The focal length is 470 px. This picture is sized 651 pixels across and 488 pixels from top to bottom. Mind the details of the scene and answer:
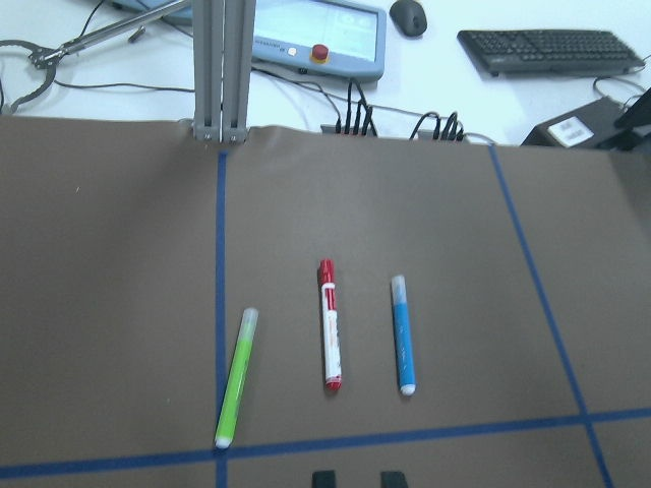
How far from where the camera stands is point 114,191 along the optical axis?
57.0 centimetres

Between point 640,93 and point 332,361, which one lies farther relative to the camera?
point 640,93

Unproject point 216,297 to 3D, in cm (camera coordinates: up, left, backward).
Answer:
(-5.7, 12.1, -52.3)

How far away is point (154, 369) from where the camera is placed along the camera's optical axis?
0.465 m

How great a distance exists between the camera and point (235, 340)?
0.501 m

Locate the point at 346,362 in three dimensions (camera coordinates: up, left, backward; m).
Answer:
(-0.127, -0.023, -0.514)

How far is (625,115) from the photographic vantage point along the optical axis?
0.837 metres

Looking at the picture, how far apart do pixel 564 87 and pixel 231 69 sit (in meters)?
0.846

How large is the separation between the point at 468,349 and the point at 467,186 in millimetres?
270

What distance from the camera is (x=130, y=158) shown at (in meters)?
0.602

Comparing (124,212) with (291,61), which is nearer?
(124,212)

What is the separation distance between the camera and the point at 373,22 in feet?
3.217

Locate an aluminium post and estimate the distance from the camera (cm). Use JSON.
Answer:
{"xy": [224, 71], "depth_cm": 51.2}

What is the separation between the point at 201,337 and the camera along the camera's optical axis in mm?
494

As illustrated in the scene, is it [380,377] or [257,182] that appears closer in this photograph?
[380,377]

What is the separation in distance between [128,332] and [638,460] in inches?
22.67

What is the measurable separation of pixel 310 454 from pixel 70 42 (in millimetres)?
730

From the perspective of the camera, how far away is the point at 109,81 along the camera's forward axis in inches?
31.66
